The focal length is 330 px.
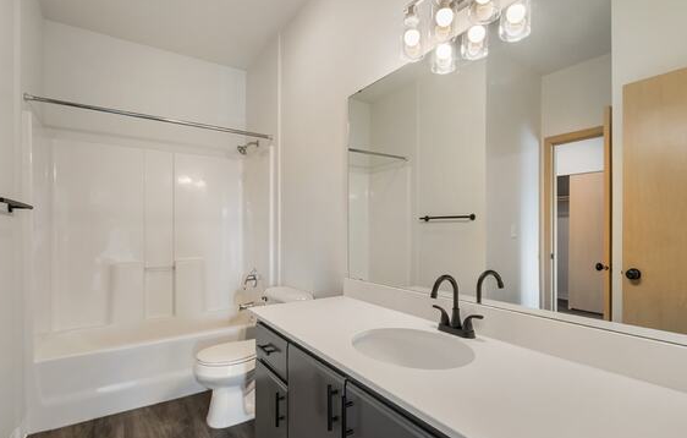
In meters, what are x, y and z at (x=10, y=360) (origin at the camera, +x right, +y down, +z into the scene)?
(-1.75, 0.75, 1.83)

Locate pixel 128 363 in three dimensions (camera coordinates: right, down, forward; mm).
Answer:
(-1472, 1004, 2341)

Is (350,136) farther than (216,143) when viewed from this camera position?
No

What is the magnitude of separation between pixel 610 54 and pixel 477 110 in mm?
481

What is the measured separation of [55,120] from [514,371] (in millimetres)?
3531

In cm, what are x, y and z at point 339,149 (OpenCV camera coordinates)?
(-2, -42, 207)

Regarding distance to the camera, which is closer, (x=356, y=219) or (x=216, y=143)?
(x=356, y=219)

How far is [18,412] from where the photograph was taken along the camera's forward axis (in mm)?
1948

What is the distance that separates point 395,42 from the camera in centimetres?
168

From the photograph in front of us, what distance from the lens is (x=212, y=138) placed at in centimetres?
341

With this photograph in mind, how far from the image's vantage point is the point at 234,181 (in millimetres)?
3512

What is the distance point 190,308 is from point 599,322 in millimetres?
3163

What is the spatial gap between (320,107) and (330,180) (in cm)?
52

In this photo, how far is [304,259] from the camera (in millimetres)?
2432

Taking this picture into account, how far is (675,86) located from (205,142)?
11.2 feet

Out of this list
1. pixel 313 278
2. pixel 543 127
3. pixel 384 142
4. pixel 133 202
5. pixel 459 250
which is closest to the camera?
pixel 543 127

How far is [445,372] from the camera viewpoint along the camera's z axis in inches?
34.8

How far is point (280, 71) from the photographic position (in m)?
2.83

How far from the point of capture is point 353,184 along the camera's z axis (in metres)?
1.98

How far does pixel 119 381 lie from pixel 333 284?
1.62 meters

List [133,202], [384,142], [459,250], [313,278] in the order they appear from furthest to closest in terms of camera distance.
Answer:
[133,202] > [313,278] > [384,142] > [459,250]

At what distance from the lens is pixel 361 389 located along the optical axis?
90cm

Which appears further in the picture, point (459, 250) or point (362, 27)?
point (362, 27)
